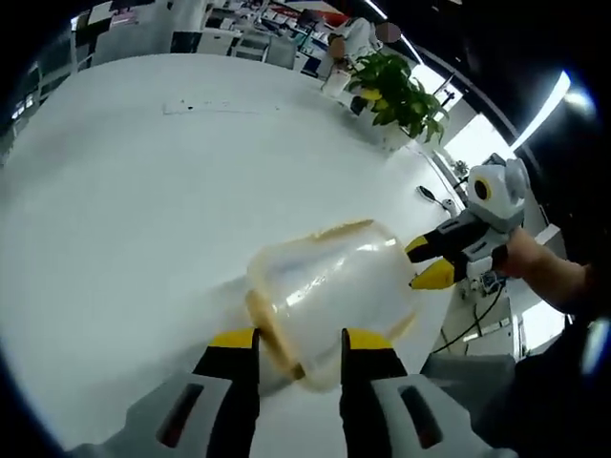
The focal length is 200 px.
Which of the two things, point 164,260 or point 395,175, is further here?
point 395,175

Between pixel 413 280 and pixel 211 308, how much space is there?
0.199 metres

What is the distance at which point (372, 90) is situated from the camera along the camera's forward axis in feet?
1.500

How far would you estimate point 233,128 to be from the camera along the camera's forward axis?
30.5cm

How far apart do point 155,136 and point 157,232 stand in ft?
0.560

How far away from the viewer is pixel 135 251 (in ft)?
0.476

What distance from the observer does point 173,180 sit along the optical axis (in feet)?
0.662

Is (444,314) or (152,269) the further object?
(444,314)

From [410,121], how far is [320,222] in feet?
1.730

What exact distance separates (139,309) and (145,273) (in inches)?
1.37

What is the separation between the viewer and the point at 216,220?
208 mm

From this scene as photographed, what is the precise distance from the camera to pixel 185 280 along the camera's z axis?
161mm

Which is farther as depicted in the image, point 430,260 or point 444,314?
point 430,260

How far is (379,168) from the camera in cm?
51.6

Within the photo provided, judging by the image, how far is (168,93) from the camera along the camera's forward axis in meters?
0.278

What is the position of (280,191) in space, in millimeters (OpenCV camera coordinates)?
(-31, -63, 277)

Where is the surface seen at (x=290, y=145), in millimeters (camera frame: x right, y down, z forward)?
(-22, -171, 355)

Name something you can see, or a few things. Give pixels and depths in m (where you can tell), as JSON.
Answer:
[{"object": "white table", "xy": [124, 210]}, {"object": "potted plant", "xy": [401, 90], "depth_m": 0.444}, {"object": "clear container", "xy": [329, 285]}]
